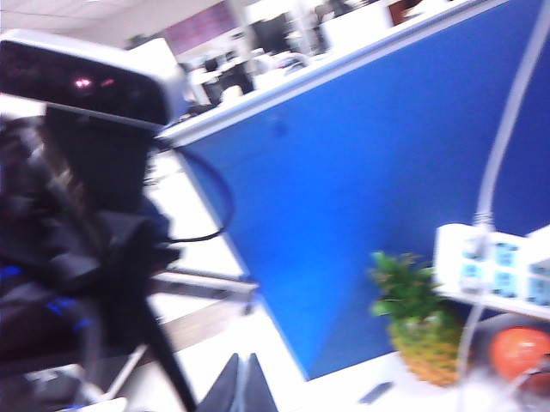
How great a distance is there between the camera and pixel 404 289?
1.578 feet

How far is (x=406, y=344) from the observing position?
1.703 feet

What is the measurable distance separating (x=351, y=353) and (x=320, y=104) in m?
0.396

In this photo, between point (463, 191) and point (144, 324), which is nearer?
point (144, 324)

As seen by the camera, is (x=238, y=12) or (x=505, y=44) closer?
(x=505, y=44)

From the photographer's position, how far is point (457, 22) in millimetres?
430

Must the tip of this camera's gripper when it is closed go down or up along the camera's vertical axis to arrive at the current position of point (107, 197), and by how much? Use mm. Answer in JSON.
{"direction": "up", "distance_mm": 40}

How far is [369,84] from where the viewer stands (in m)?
0.451

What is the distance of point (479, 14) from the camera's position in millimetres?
428

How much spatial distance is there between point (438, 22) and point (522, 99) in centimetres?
14.3

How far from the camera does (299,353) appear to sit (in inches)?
24.25

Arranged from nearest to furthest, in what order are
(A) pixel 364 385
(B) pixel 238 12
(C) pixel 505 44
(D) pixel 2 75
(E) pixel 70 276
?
(E) pixel 70 276 → (D) pixel 2 75 → (C) pixel 505 44 → (A) pixel 364 385 → (B) pixel 238 12

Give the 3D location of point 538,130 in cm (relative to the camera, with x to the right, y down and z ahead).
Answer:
(32.1, -9.3, 48.7)

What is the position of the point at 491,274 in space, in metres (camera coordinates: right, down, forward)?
(0.269, 0.088, 0.499)

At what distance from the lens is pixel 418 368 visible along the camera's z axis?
531 millimetres

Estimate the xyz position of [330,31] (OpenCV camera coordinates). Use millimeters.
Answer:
(297, -1022, 2309)

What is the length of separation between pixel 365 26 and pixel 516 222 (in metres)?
1.963

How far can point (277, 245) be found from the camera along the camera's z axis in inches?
21.02

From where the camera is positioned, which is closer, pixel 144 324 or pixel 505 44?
pixel 144 324

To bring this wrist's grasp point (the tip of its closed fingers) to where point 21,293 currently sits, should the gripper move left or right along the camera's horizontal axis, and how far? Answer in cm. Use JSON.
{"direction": "left", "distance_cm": 6.8}

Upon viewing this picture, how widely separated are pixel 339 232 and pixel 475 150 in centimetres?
20.0

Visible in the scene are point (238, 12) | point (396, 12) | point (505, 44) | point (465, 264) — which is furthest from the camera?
point (238, 12)

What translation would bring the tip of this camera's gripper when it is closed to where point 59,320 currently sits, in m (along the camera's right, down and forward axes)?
(-0.065, 0.002, 0.037)

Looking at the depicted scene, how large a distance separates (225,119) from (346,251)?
24.2 centimetres

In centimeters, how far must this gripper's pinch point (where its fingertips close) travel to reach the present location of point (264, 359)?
68.3

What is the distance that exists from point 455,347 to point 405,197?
204mm

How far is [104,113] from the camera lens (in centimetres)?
16.6
